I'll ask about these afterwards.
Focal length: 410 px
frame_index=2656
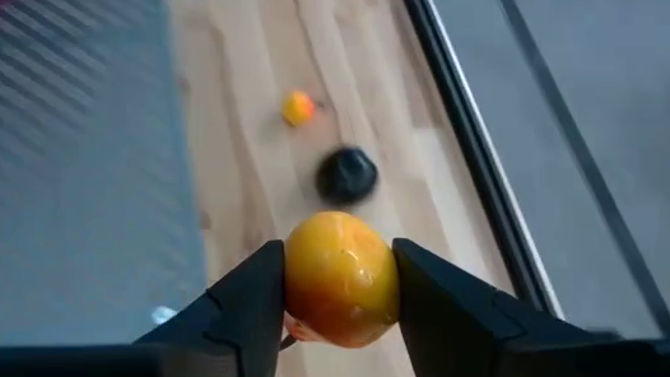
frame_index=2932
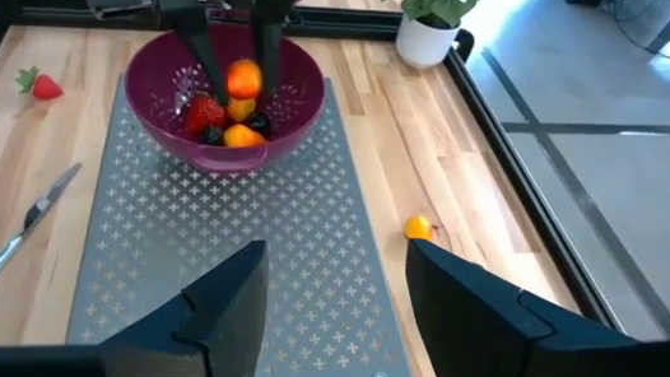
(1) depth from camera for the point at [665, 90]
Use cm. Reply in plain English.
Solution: It's about 259.1 centimeters away.
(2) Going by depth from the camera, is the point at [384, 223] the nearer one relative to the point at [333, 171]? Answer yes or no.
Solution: No.
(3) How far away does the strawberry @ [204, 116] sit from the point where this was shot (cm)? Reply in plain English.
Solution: About 34.0 centimeters from the camera.
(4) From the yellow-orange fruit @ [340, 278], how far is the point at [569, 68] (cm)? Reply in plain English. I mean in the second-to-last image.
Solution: My estimate is 207.8 centimeters.
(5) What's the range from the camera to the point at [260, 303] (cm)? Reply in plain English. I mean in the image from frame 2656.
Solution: Estimated at 7.4 centimeters.
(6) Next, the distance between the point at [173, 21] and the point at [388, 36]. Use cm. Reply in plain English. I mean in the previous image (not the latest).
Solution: The distance is about 24.3 centimeters.
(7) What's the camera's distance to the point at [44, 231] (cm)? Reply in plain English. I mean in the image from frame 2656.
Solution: I'd estimate 20.7 centimeters.
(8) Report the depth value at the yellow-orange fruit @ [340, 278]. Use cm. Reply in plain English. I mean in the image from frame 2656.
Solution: The depth is 9.0 centimeters.
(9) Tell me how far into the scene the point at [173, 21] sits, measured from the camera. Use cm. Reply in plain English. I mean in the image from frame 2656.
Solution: It's about 43.3 centimeters away.
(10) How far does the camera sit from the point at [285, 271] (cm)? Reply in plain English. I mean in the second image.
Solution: Roughly 30.2 centimeters from the viewpoint.
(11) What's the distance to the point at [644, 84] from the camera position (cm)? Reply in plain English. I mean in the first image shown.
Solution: The point at [644, 84] sits about 189.8 centimeters away.
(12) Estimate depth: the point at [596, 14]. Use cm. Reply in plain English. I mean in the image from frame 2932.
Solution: 310.3 centimeters or so.
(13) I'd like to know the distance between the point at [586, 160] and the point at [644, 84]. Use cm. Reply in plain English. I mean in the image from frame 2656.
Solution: They're about 56.4 centimeters apart.
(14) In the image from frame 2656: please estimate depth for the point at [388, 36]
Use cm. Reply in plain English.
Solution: I'd estimate 49.4 centimeters.
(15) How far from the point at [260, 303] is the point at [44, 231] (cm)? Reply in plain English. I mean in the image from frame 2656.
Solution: Around 19.3 centimeters, point to point.
